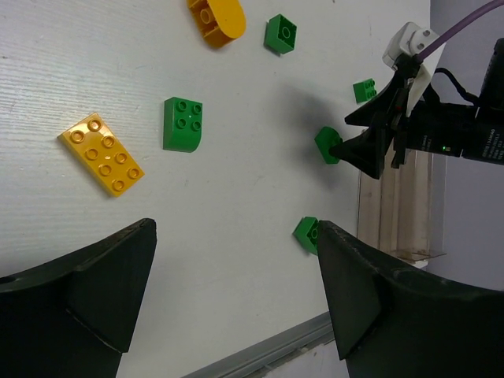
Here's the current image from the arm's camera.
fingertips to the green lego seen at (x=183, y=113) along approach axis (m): 0.159
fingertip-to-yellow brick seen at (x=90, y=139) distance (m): 0.158
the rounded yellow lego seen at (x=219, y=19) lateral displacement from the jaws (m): left 0.023
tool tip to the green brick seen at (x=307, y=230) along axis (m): 0.139
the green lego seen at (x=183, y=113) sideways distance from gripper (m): left 0.055
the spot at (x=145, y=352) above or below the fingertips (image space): below
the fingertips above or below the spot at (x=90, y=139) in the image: below
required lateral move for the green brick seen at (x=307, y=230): right
